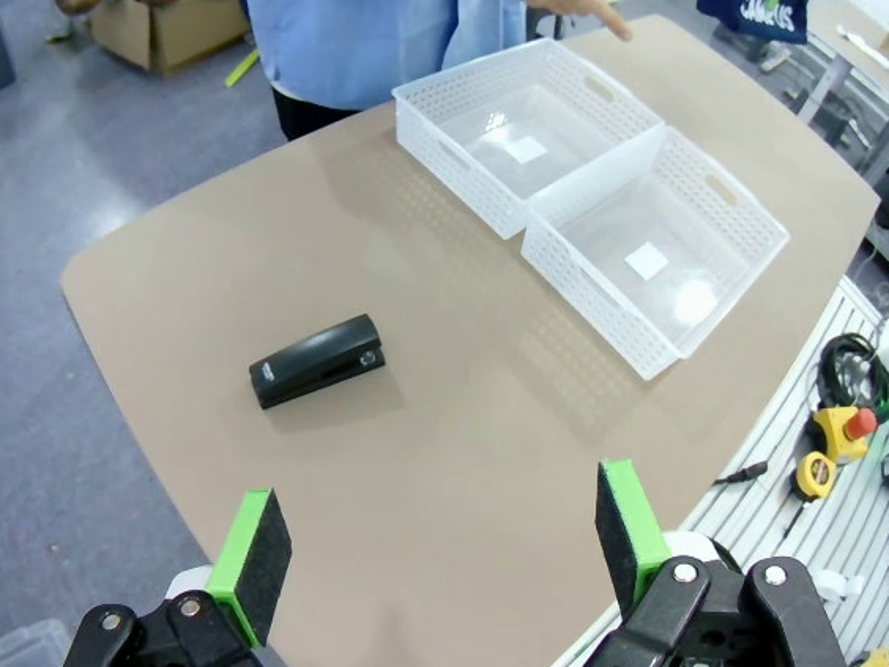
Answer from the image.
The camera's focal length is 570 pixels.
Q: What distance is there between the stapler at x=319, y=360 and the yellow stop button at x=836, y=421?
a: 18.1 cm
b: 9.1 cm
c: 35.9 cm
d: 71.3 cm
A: d
